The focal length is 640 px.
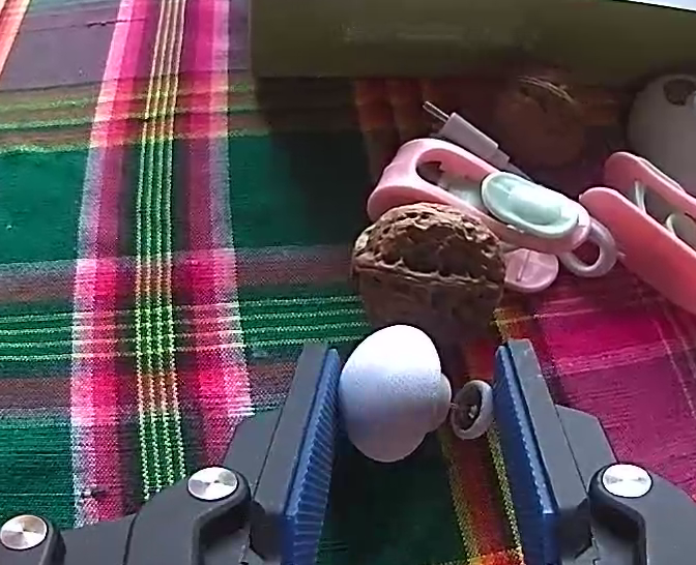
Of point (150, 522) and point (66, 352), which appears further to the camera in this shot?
point (66, 352)

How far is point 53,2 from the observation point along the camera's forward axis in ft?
0.64

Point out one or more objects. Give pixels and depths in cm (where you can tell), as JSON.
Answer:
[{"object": "small ring", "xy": [473, 410]}, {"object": "pale blue mushroom-shaped knob", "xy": [392, 392], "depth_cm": 11.2}, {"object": "walnut", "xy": [428, 265], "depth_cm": 12.4}]

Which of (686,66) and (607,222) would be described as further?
(686,66)

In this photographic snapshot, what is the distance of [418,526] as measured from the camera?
121 millimetres

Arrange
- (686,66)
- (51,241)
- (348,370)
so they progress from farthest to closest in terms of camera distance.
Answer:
(686,66)
(51,241)
(348,370)

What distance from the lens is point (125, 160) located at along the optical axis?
0.529ft

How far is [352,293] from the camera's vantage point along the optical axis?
147mm

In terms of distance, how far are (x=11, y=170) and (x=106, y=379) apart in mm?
69

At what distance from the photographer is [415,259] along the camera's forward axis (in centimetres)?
12.4

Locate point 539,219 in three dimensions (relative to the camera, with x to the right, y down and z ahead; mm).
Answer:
(41, -13, 134)

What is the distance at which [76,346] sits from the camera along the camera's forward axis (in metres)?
0.13

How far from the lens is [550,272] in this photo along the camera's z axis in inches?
5.92

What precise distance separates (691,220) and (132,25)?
181mm

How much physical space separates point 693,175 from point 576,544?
0.14 meters

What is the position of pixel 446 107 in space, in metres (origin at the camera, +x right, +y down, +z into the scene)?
(0.029, -0.051, 0.180)

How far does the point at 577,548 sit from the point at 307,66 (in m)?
0.15

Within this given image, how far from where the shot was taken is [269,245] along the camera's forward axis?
0.15 meters
